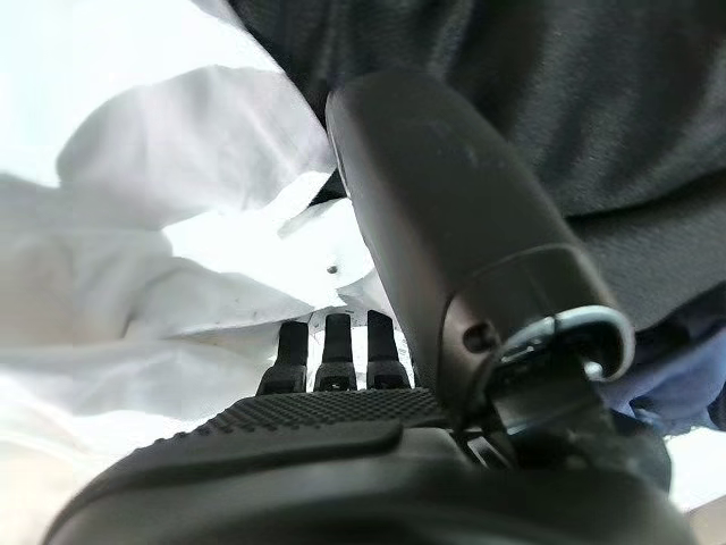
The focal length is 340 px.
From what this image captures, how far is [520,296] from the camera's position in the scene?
0.049m

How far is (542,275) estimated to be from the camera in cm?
5.1

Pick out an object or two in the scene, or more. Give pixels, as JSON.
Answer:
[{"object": "black garment", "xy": [590, 102]}, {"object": "white cloth", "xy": [135, 261]}]

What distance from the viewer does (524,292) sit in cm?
5.0

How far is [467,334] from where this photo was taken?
0.052m
